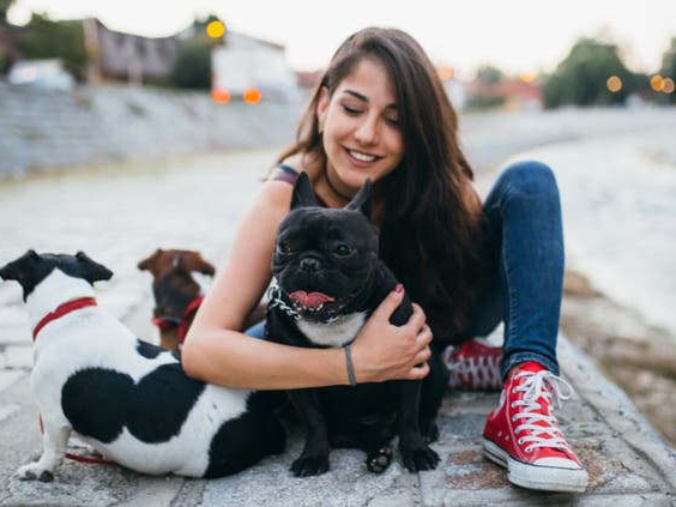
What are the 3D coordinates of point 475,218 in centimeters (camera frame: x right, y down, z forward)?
(63, -16, 276)

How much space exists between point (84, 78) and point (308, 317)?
39.5 metres

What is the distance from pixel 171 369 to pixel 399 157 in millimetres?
1267

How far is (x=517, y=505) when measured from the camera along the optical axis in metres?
1.90

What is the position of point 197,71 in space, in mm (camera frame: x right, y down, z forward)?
(-9468, -12287, 41290)

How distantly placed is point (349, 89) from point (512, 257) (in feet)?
3.17

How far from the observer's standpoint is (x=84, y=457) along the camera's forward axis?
2.16 meters

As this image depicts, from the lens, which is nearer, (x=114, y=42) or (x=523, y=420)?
(x=523, y=420)

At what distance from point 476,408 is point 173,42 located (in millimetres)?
57692

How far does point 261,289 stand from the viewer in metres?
2.40

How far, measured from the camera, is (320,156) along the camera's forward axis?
2772 mm

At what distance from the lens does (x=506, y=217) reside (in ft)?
8.47

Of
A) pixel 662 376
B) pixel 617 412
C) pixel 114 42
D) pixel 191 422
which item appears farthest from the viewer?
pixel 114 42

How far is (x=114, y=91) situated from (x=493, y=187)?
69.7ft

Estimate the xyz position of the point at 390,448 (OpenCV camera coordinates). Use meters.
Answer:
(0.19, 0.71, 2.19)

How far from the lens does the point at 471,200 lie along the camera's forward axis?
2777 millimetres

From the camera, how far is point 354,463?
220 centimetres

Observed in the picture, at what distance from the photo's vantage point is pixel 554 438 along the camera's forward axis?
203 cm

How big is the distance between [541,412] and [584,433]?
0.39 meters

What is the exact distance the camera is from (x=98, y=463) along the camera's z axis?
2.17 m

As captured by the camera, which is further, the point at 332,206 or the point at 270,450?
the point at 332,206

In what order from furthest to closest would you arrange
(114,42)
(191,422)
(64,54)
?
(114,42) → (64,54) → (191,422)

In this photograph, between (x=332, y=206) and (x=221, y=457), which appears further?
(x=332, y=206)
